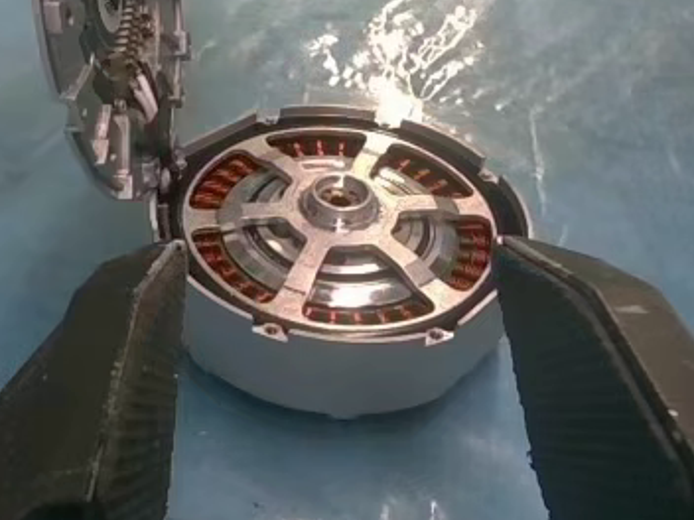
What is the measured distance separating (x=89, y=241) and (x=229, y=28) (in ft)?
0.525

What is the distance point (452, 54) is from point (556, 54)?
48mm

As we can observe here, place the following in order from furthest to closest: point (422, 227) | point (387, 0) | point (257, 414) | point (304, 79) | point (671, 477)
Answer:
point (387, 0)
point (304, 79)
point (422, 227)
point (257, 414)
point (671, 477)

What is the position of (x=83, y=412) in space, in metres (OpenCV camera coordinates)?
(-0.023, 0.014, 0.068)

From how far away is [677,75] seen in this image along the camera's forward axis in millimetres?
342

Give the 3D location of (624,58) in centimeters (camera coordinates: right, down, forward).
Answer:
(12.2, -9.0, 35.2)

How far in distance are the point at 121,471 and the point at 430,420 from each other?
0.126m

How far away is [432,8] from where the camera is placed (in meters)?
0.379

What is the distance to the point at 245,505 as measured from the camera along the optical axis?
162 mm

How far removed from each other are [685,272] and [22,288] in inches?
7.40

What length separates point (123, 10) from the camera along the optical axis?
0.178 m

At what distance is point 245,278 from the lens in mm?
181

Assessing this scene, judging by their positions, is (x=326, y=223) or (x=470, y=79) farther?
(x=470, y=79)

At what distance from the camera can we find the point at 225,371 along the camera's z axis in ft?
0.582

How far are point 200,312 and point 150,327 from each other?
0.091 m

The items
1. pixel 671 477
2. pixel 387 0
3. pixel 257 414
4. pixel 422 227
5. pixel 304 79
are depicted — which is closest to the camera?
pixel 671 477

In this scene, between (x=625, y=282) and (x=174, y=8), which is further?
(x=174, y=8)

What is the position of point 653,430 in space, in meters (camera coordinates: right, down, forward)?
(0.026, 0.014, 0.071)

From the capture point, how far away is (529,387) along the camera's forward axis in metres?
0.100

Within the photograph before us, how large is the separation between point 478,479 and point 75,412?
123 millimetres

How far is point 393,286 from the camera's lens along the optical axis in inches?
7.23

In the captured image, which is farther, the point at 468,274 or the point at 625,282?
the point at 468,274

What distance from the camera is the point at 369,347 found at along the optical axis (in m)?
0.164
